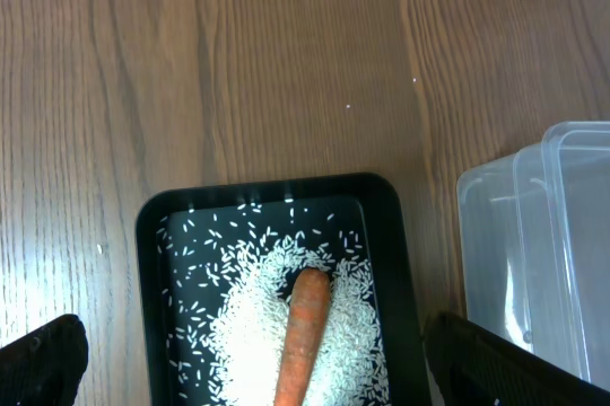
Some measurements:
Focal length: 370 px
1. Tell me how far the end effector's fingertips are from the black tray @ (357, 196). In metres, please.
0.225 metres
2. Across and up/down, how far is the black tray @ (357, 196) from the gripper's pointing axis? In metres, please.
0.085 metres right; 0.055 metres down
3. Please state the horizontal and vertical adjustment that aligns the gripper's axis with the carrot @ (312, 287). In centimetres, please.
4.3 centimetres right; 9.8 centimetres down
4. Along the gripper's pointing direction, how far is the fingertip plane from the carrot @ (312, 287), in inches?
5.5 inches
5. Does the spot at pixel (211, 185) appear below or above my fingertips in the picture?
above
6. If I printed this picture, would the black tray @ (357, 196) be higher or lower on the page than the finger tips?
higher
